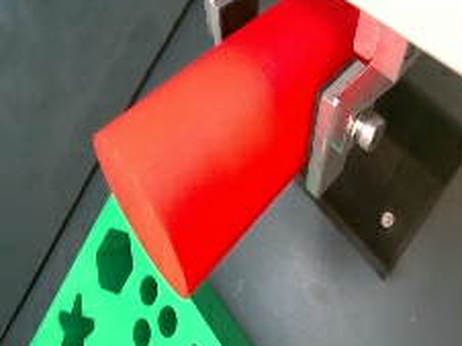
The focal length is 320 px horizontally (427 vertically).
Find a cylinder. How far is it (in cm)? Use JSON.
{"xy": [193, 164], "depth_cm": 10.1}
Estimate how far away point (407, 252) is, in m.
0.278
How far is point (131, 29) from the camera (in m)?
0.388
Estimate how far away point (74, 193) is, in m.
0.425
